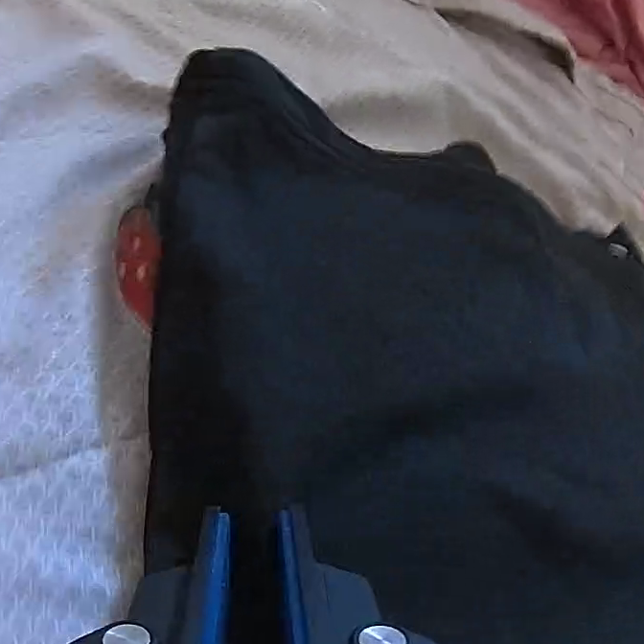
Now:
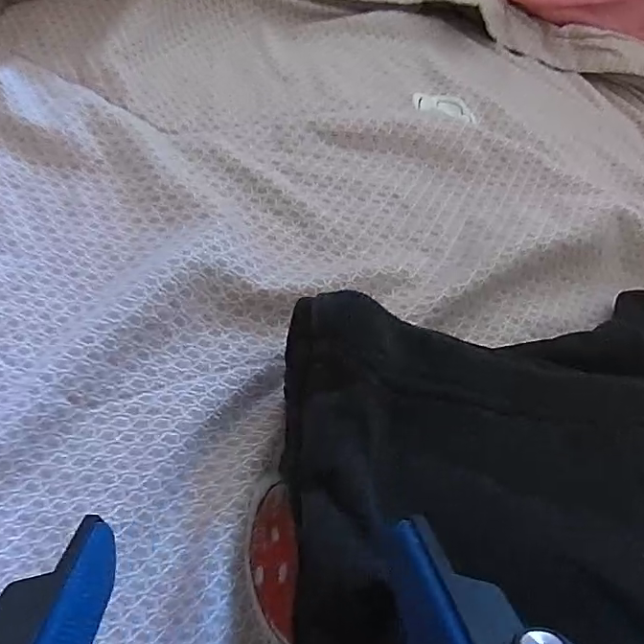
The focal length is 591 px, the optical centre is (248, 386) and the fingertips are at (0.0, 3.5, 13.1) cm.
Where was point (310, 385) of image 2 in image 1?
[200, 110]
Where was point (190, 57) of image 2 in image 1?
out of view
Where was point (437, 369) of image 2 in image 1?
[305, 123]
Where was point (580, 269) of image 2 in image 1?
[412, 120]
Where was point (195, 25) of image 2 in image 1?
out of view
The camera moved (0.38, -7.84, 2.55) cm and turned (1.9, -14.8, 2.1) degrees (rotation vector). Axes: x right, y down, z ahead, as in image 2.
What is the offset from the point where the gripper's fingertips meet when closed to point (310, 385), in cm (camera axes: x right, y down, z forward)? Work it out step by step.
Match in image 1: (200, 110)
Lens distortion: too large to triangulate
Depth by eye ≈ 15.7 cm
Right of the camera = (x − centre x) × depth ÷ focal length = (310 − 248) × 15.7 ÷ 591 = 1.6 cm
Down from the camera = (y − centre y) × depth ÷ focal length = (385 − 386) × 15.7 ÷ 591 = 0.0 cm
From the fingertips = (right, down, depth) − fingertips = (1.6, 0.0, 15.7) − (0.0, 3.5, 13.1) = (1.6, -3.5, 2.6) cm
Between the fingers? no
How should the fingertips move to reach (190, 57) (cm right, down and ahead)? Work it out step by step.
Match in image 1: out of view, so can't triangulate
Depth by eye ≈ 24.6 cm
Right of the camera ≈ -2.7 cm
Down from the camera ≈ -15.4 cm
From the fingertips = (right, down, depth) − fingertips = (-2.7, -15.4, 24.6) − (0.0, 3.5, 13.1) = (-2.7, -18.9, 11.5) cm
Between the fingers? no
